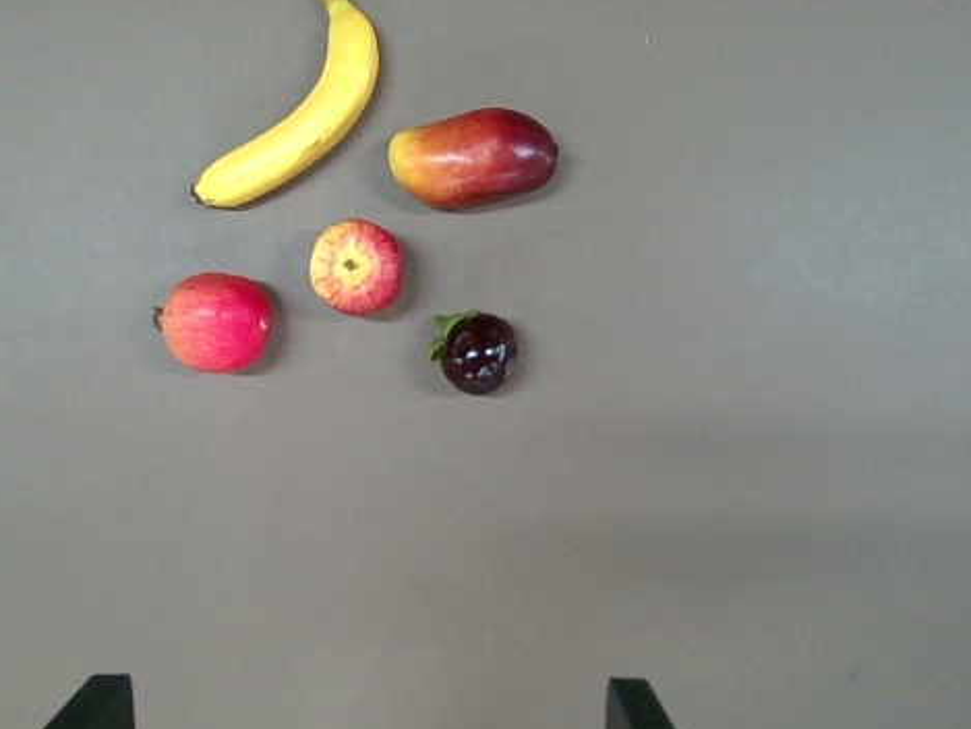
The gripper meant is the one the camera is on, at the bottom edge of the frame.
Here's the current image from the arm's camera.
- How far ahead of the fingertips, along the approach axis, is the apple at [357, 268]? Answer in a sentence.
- Depth-wise, along the approach, the apple at [357, 268] lies in front of the fingers by 419 millimeters.
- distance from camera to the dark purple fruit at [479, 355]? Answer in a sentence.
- The camera sees the dark purple fruit at [479, 355] at a depth of 584 millimeters.
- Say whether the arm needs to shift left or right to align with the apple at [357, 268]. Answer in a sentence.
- To line up with the apple at [357, 268], the gripper must shift left.
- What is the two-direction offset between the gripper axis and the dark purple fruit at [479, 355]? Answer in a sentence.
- It's 52 millimeters right and 70 millimeters up in the gripper's frame.
